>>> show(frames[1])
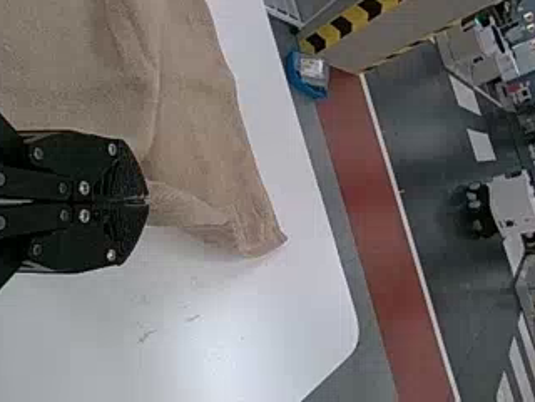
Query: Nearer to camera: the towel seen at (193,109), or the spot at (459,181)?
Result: Looking at the towel seen at (193,109) and the spot at (459,181), what sits nearer the lens is the towel seen at (193,109).
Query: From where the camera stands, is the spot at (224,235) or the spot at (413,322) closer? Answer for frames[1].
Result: From the camera's viewpoint, the closer of the spot at (224,235) and the spot at (413,322) is the spot at (224,235).
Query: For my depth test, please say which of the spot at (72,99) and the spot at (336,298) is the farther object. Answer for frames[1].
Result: Given the spot at (72,99) and the spot at (336,298), the farther one from the lens is the spot at (336,298).
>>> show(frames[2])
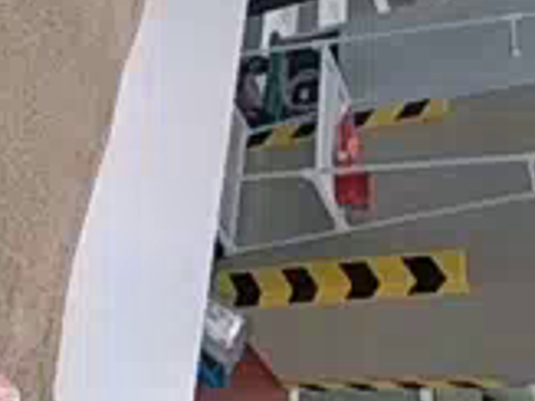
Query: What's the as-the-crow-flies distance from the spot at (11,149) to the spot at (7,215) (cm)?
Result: Taking depth into account, the spot at (11,149) and the spot at (7,215) are 2.9 cm apart.
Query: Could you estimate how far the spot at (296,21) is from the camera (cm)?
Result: From the viewpoint of this photo, the spot at (296,21) is 405.1 cm away.
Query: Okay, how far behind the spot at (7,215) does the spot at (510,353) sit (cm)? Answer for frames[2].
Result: The camera's distance to the spot at (510,353) is greater than its distance to the spot at (7,215) by 221.1 cm.
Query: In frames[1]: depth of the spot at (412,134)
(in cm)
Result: Along the camera's viewing axis, the spot at (412,134) is 364.3 cm out.
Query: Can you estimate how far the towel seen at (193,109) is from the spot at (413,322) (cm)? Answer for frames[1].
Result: A straight line from the spot at (413,322) to the towel seen at (193,109) would be 263.2 cm long.
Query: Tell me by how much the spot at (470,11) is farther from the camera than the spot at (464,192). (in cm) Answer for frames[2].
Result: The extra depth of the spot at (470,11) over the spot at (464,192) is 47.7 cm.
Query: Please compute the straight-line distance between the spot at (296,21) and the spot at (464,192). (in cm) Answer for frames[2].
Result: The 3D distance between the spot at (296,21) and the spot at (464,192) comes to 204.0 cm.
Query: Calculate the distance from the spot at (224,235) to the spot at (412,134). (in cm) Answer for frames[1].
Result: From the spot at (224,235) to the spot at (412,134) it is 366.2 cm.
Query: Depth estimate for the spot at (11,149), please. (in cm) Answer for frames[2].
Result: The spot at (11,149) is at a depth of 29.5 cm.
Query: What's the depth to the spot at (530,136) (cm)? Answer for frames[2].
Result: Seen from the camera, the spot at (530,136) lies at a depth of 235.2 cm.
